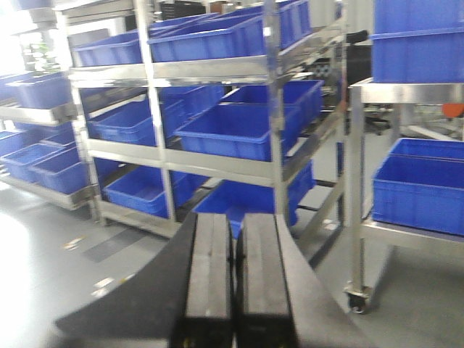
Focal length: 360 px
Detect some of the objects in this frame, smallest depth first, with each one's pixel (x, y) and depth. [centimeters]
blue plastic bin: [432, 56]; 105.8 cm
blue plastic bin: [391, 16]; 108.5 cm
blue plastic bin: [416, 192]; 121.4 cm
metal shelving rack: [362, 228]; 127.6 cm
metal shelving rack: [276, 68]; 129.1 cm
blue plastic bin: [242, 35]; 138.2 cm
blue plastic bin: [307, 96]; 168.6 cm
blue plastic bin: [123, 48]; 172.5 cm
blue plastic bin: [234, 130]; 184.4 cm
blue plastic bin: [234, 199]; 193.6 cm
blue plastic bin: [131, 122]; 211.8 cm
blue plastic bin: [51, 90]; 220.8 cm
blue plastic bin: [196, 99]; 222.4 cm
blue plastic bin: [64, 172]; 226.8 cm
blue plastic bin: [141, 189]; 227.2 cm
blue plastic bin: [19, 163]; 257.5 cm

